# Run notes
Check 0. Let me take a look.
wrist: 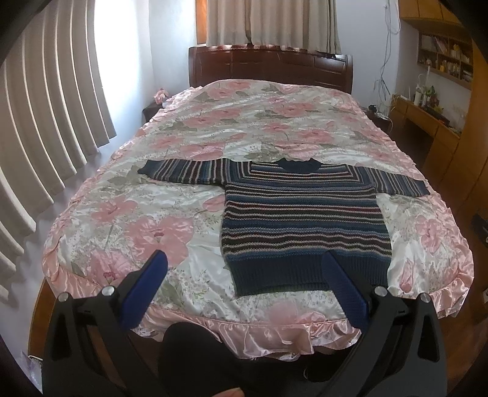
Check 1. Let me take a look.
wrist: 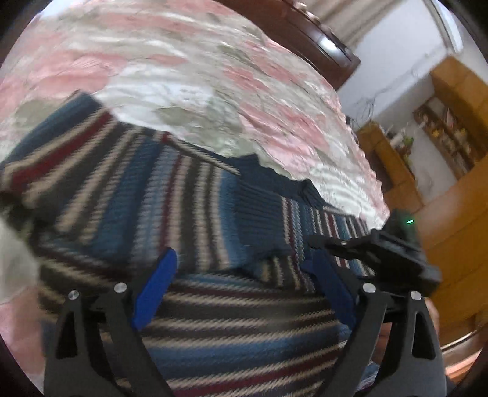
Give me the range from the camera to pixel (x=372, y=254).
Roughly 0.156 metres

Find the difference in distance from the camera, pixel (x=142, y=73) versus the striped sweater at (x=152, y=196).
Roughly 0.058 metres

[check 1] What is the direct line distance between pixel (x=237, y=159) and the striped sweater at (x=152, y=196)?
Roughly 0.147 metres

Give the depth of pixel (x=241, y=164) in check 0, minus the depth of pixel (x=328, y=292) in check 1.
0.664 metres

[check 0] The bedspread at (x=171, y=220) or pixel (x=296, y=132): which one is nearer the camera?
The bedspread at (x=171, y=220)

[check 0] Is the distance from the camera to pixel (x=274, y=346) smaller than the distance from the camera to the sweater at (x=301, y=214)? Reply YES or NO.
YES

